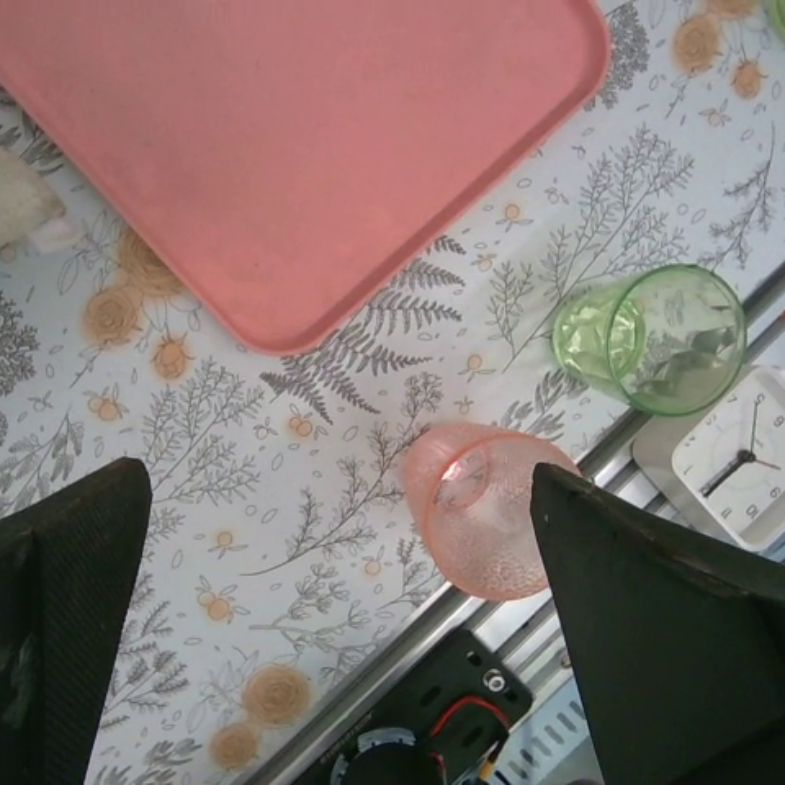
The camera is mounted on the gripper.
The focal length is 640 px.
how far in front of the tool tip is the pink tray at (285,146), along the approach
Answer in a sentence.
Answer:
Looking down the gripper's axis, the fingertips are behind the pink tray by 0.243 m.
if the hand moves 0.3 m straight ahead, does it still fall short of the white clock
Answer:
no
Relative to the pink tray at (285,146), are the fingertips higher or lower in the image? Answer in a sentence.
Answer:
The fingertips are lower in the image.
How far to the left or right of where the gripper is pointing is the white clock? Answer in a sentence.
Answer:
The arm's lateral step to align the jaws with the white clock is 0.238 m to the right.
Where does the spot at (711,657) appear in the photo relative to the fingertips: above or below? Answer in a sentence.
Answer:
In the photo, the spot at (711,657) is below the fingertips.
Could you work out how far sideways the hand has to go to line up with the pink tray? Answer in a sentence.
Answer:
The left/right displacement of the pink tray relative to the tool tip is 0.030 m to the left.
